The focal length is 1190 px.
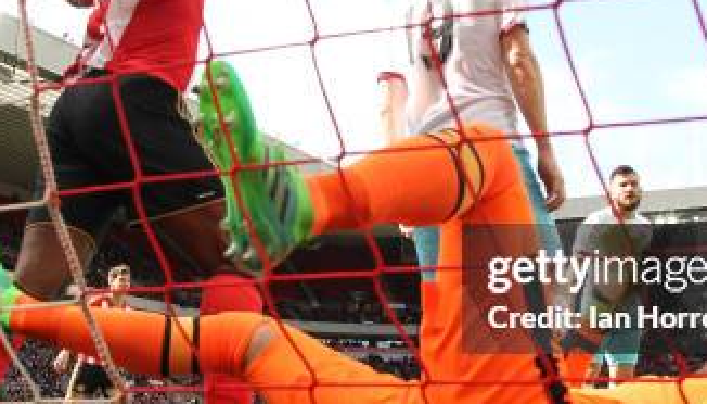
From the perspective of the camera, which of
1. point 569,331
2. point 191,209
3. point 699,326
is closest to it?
point 191,209

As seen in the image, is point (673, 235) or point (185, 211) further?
point (673, 235)

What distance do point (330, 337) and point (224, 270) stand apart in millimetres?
29411

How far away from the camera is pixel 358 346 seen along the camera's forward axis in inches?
1292

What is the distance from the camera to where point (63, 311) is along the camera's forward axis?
2.33m

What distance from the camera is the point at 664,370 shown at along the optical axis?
12170 mm

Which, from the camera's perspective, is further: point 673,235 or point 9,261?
point 9,261

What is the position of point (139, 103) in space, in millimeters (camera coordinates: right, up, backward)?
(-528, 244, -2932)

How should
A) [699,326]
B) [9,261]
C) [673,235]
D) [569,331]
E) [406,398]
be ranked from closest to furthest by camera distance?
[406,398], [569,331], [699,326], [673,235], [9,261]

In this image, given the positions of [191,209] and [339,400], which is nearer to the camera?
[339,400]

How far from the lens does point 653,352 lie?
13320mm

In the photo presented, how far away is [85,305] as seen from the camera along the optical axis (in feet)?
7.35

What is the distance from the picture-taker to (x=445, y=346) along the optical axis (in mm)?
2134

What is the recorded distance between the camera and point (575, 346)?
5841 millimetres

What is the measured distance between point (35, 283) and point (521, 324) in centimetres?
138

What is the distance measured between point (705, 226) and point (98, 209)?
82.5 feet

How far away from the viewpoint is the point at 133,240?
41.6 ft

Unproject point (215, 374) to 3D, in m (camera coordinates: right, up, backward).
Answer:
(-0.28, -0.35, -2.43)

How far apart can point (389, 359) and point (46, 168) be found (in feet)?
97.4

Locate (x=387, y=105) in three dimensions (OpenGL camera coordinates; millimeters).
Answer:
(108, 312, -3835)

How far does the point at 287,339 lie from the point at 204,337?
0.57 ft

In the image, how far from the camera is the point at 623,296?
6420mm

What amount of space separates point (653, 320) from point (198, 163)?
239 inches
